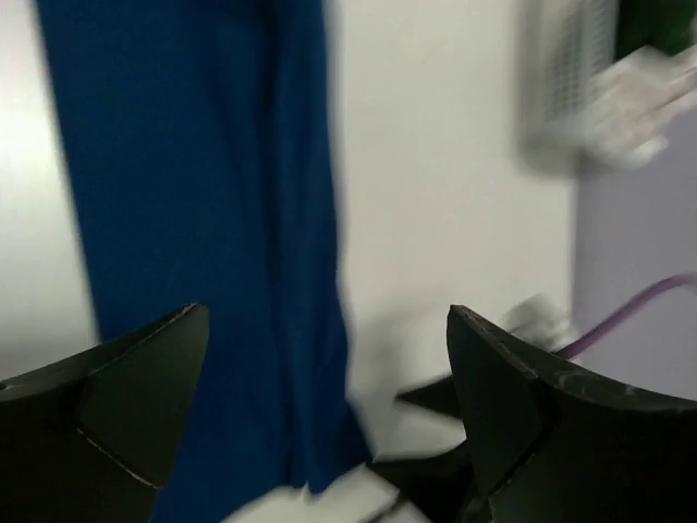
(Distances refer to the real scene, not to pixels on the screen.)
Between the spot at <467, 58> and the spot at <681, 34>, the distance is 29 cm.
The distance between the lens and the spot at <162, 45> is 25 cm.
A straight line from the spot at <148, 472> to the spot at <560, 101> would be 61 cm long.
